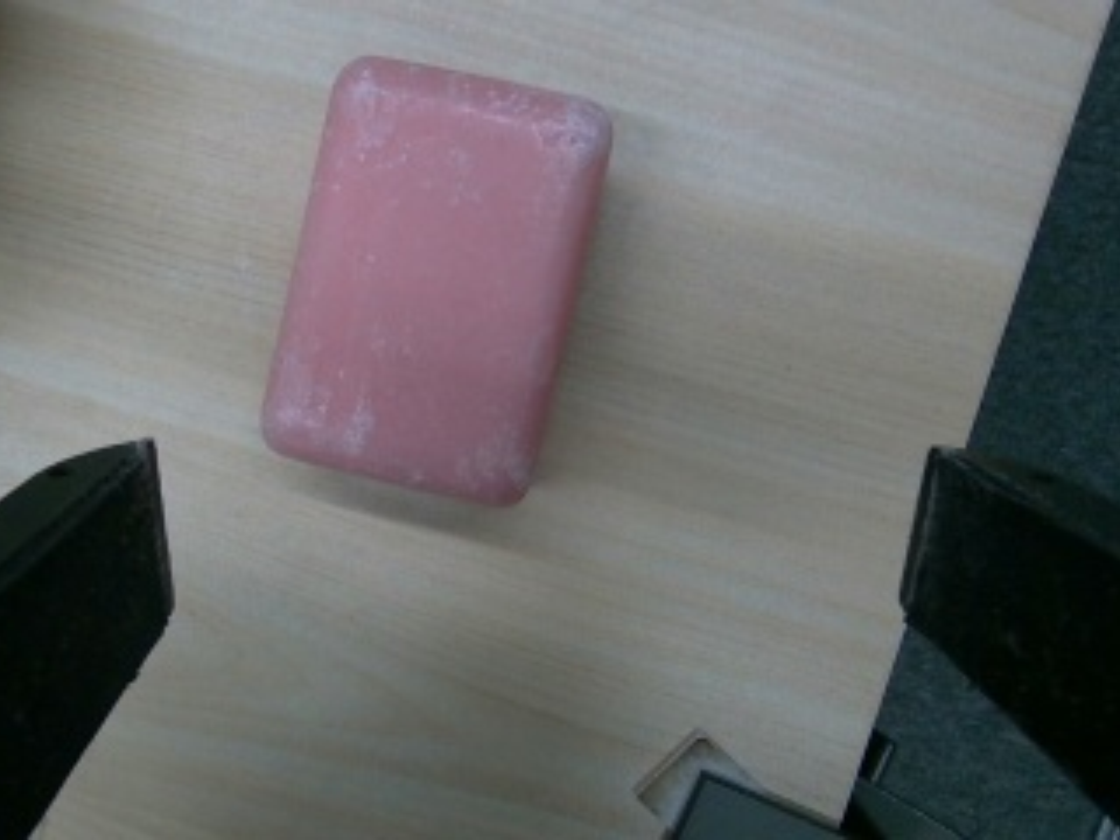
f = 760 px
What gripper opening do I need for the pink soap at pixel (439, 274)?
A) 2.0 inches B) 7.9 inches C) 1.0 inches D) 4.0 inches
A
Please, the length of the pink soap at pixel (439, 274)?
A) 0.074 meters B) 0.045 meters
A
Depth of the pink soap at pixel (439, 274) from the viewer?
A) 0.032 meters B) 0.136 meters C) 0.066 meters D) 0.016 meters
B
